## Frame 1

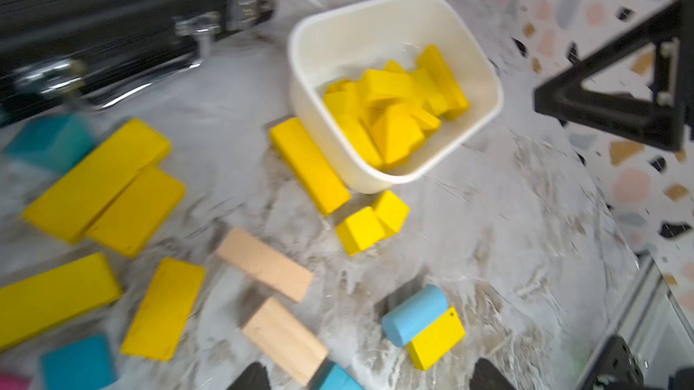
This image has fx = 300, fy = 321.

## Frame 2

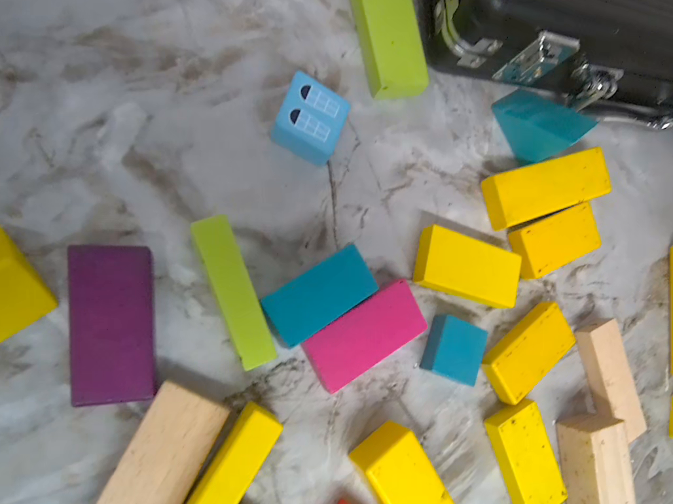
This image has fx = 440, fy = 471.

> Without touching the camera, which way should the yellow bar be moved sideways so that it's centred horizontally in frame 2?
Left
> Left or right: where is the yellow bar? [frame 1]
Left
